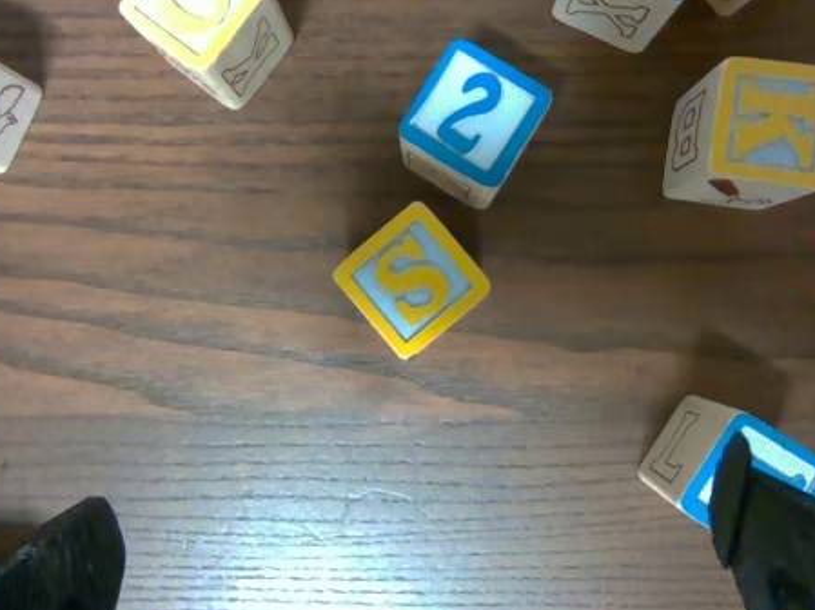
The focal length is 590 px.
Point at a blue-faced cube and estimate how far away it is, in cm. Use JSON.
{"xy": [472, 118], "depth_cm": 15.0}
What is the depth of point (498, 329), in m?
0.18
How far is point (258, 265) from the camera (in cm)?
18.3
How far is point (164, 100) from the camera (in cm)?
18.4
